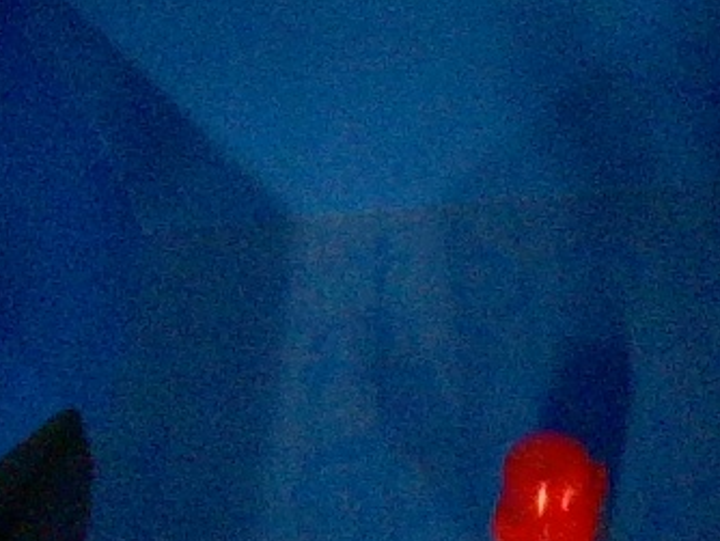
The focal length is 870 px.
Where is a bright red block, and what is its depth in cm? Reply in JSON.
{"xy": [548, 514], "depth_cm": 27.0}
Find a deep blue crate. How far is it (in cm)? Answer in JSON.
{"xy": [201, 145], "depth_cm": 40.1}
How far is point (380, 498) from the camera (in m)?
0.334
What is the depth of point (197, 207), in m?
0.425
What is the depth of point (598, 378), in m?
0.355
